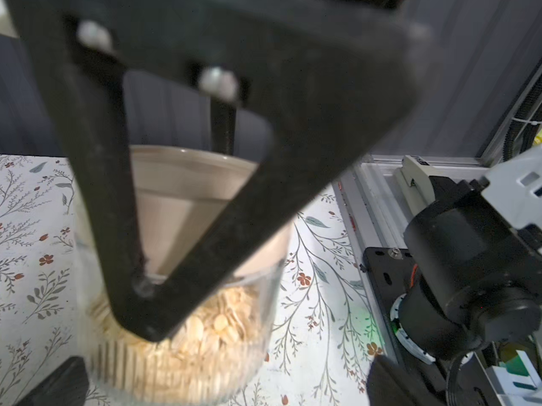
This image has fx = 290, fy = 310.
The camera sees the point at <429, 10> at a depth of 421 millimeters.
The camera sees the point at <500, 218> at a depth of 214 millimeters.
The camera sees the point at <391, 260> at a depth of 373 millimeters.
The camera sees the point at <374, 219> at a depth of 439 millimeters.
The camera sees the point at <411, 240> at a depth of 256 millimeters.
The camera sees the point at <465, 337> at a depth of 252 millimeters.
